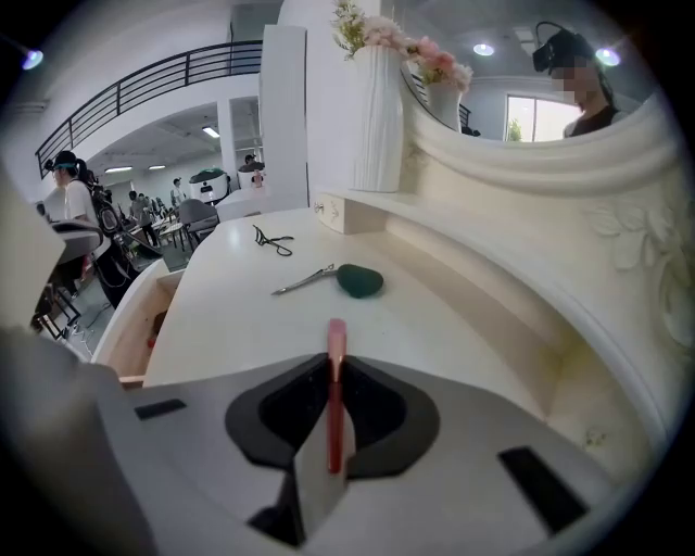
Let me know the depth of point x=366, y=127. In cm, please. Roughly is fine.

Looks like 19 centimetres.

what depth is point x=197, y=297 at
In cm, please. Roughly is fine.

Approximately 18 centimetres.

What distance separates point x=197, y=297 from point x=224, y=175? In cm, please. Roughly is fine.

Straight line: 263 centimetres.

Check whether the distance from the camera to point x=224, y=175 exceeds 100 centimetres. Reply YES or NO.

YES

